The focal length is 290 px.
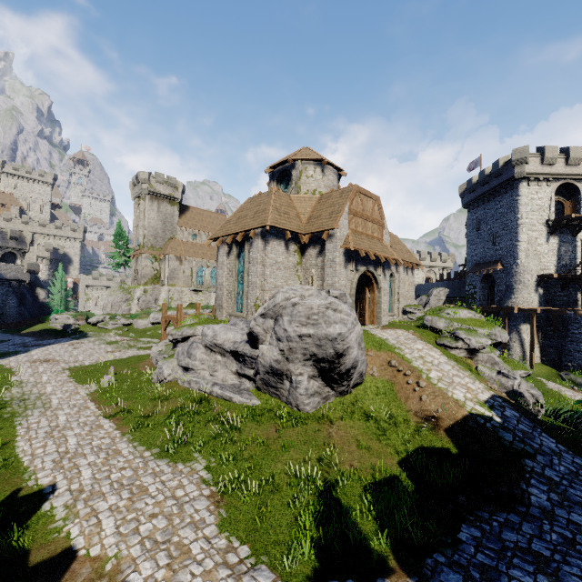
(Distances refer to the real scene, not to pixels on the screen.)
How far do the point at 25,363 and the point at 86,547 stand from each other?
2271 cm

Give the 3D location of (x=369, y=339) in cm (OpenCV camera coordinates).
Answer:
(425, 263, 1572)

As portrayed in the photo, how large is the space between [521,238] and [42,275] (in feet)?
292

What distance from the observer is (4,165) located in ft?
240

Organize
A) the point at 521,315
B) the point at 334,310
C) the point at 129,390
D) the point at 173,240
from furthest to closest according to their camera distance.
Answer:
1. the point at 173,240
2. the point at 521,315
3. the point at 129,390
4. the point at 334,310

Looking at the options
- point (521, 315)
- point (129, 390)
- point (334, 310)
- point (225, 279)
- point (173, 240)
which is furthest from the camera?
point (173, 240)

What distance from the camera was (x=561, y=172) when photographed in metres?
30.8

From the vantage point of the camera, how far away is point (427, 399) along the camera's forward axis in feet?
39.1

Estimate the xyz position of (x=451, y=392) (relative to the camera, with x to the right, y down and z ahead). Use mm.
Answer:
(6627, 4187, 12016)

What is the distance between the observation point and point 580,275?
1124 inches

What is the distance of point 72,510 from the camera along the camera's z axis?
25.3 feet

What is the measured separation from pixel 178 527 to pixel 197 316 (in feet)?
46.6

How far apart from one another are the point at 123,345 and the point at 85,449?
24.1 m

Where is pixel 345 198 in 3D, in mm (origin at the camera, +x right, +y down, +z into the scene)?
(3399, -5799, 18281)

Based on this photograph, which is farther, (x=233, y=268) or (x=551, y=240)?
(x=551, y=240)

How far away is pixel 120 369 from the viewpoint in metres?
21.7

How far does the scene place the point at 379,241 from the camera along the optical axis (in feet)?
67.3

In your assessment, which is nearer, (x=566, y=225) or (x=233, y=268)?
(x=233, y=268)

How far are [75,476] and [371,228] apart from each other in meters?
19.2

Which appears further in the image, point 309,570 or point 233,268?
point 233,268

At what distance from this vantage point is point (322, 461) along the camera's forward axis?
33.1 feet

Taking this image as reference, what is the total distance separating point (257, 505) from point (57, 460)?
288 inches

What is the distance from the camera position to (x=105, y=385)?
1756 centimetres
